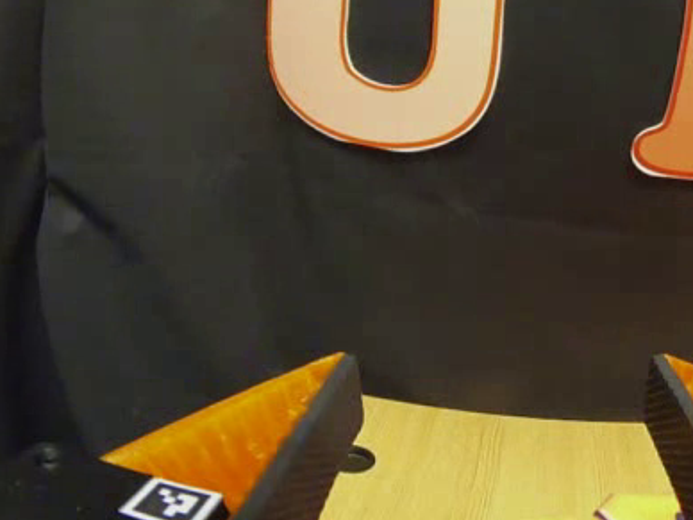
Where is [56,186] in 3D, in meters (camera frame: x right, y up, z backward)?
(-0.394, 0.080, -0.693)

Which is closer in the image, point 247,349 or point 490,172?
point 490,172

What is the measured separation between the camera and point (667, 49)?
0.43m

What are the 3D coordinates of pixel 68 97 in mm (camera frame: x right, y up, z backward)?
(-372, 203, -654)

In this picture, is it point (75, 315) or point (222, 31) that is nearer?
point (222, 31)

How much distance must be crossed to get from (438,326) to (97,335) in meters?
0.47

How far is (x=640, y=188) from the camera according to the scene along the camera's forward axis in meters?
0.52

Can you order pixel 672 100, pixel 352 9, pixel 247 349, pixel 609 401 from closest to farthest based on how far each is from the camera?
pixel 672 100 < pixel 352 9 < pixel 609 401 < pixel 247 349

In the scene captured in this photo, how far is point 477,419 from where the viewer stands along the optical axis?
0.73m

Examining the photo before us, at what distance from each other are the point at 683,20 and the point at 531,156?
0.22 m

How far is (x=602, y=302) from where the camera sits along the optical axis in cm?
59.9

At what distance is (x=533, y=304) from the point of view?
63.2 centimetres

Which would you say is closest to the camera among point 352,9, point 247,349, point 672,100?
point 672,100

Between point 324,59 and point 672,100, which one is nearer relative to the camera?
point 672,100

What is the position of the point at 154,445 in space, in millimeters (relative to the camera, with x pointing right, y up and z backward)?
(-45, -49, -118)

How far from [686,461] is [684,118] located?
47.7 cm

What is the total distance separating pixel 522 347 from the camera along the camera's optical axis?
2.184 feet

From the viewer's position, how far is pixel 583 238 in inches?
22.45

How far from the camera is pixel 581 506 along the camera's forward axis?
0.55m

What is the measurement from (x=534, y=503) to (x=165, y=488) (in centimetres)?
58.5

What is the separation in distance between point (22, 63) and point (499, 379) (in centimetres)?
74.7

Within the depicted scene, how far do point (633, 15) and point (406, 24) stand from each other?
23.4cm

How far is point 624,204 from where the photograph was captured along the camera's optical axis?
533 mm
